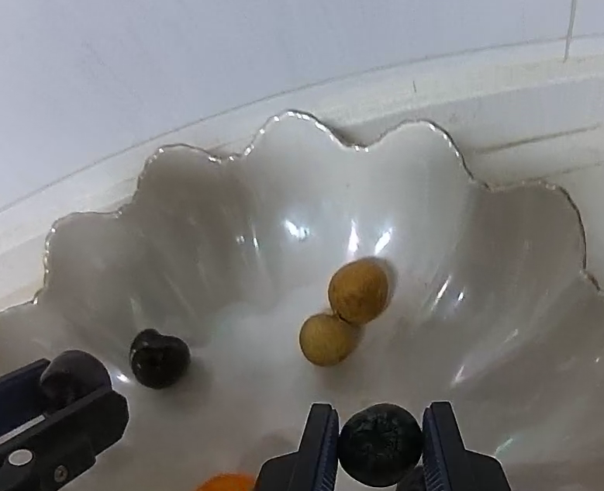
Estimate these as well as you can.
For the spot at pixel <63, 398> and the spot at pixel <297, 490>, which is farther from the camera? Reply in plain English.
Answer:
It would be the spot at pixel <63, 398>.
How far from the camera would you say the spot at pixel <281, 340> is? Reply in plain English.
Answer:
22.1 cm from the camera.
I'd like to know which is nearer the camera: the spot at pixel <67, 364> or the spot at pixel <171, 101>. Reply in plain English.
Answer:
I'd say the spot at pixel <67, 364>.
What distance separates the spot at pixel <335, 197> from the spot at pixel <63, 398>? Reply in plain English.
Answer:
It comes to 14.0 cm.
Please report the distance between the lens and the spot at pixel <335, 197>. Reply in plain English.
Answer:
The depth is 21.4 cm.
